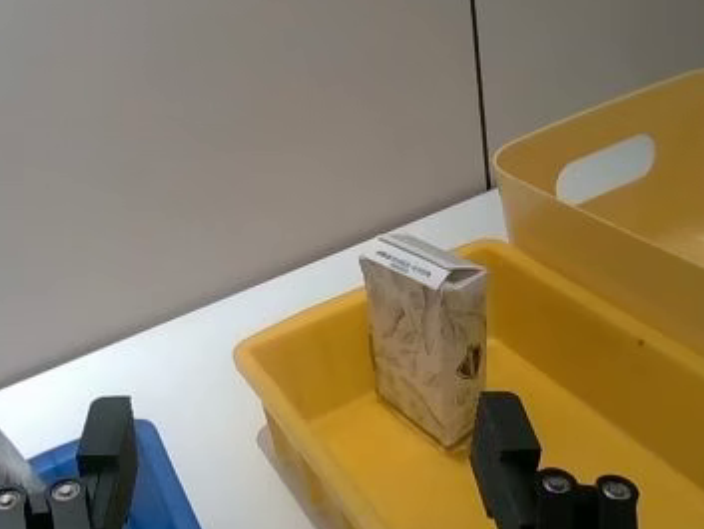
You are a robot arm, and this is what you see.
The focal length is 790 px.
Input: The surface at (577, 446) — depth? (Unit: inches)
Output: ~14.4 inches
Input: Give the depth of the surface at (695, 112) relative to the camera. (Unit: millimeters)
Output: ~497 millimeters
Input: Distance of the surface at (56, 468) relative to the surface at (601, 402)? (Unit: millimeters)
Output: ~253 millimeters
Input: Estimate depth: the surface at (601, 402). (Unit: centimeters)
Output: ~37.8 centimeters
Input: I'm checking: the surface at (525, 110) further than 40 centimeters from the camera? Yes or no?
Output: Yes
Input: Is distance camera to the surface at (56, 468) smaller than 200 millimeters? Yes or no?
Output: No
